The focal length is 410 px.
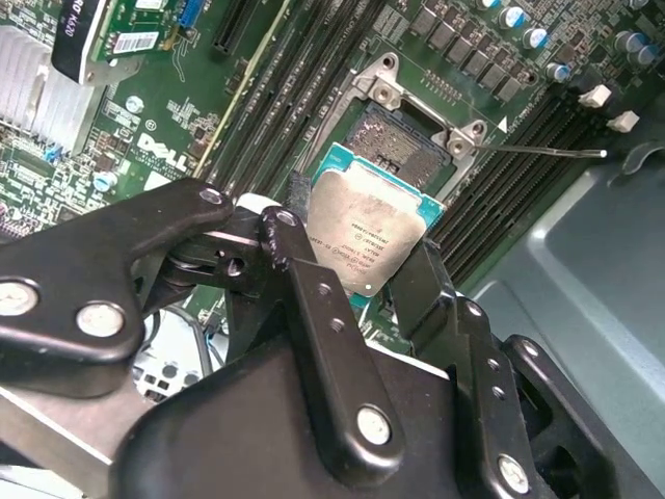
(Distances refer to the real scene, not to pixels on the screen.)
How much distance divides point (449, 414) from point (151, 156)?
197 mm

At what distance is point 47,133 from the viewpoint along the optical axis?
20.0cm

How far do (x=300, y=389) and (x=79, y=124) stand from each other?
19.2 cm

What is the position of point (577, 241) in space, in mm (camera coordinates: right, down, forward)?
(127, -3, 210)

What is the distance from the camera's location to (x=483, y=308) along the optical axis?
0.796 ft

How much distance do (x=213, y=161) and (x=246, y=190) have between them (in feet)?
0.075

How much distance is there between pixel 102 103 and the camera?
0.204 meters

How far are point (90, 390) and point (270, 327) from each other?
40 millimetres

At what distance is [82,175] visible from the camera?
0.221 meters

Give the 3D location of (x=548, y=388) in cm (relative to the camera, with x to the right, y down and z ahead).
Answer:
(5.4, 3.5, 10.1)

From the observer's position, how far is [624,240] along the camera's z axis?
0.186m

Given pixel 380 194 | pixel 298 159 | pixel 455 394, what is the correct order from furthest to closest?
pixel 298 159
pixel 380 194
pixel 455 394

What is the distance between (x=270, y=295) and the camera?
0.303 ft

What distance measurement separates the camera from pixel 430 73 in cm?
19.8

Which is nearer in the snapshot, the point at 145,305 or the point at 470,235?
the point at 145,305

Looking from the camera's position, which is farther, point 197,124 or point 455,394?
point 197,124

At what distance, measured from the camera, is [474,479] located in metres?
0.065

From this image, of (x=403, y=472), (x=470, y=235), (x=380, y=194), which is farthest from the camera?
(x=470, y=235)

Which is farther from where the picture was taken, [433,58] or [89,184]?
[89,184]

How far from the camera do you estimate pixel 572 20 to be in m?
0.188

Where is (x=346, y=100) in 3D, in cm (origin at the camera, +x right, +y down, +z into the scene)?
(0.8, -7.2, 20.2)

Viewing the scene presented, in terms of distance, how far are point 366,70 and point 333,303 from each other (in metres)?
0.149

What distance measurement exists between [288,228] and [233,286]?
0.021m
